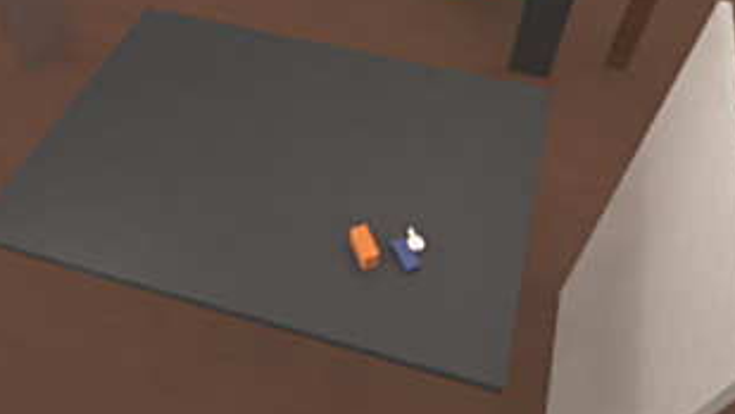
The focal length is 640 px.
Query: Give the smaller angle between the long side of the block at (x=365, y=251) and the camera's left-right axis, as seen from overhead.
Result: About 69 deg
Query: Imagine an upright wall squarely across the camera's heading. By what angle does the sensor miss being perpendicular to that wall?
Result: About 35 deg
